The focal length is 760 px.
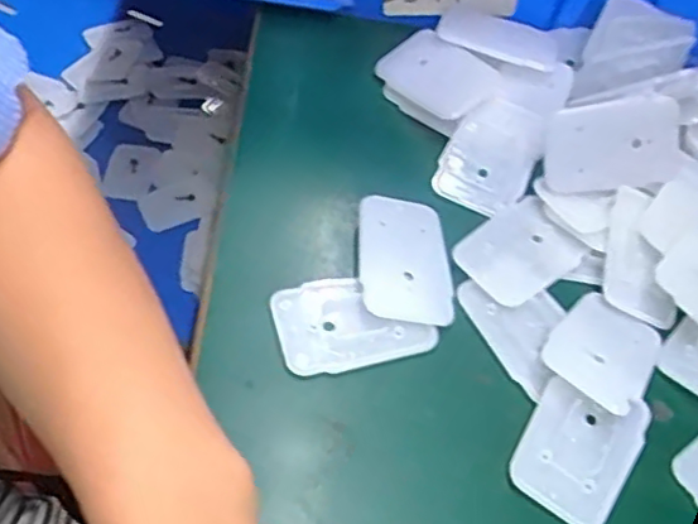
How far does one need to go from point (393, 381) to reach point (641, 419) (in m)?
0.109

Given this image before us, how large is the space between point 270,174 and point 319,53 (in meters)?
0.093

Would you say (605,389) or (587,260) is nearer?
(605,389)

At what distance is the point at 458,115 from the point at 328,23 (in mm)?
109

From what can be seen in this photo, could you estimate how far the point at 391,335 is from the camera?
0.333m

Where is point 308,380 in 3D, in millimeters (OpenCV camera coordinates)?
(-17, 50, 320)

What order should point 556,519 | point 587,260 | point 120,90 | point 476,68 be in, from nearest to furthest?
point 556,519
point 587,260
point 476,68
point 120,90

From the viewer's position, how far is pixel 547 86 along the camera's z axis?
1.395ft

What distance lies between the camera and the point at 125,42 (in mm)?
829

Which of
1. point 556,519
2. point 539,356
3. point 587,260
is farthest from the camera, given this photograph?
point 587,260

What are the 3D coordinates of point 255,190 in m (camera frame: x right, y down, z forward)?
(-0.065, -0.050, 0.529)

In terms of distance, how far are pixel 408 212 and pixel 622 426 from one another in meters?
0.140

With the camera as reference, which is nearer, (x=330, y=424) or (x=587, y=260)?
(x=330, y=424)

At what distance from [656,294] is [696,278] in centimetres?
1.9

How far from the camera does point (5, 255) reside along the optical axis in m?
0.263

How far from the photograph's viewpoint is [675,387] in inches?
13.58

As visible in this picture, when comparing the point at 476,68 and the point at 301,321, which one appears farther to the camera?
the point at 476,68

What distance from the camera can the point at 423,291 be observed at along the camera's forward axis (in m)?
0.347

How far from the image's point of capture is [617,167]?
38.6 centimetres

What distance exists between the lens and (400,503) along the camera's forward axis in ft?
0.984

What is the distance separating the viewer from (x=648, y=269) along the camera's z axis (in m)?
0.364

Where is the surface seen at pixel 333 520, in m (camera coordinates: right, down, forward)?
(-0.006, 0.099, 0.289)

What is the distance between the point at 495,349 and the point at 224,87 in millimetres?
555
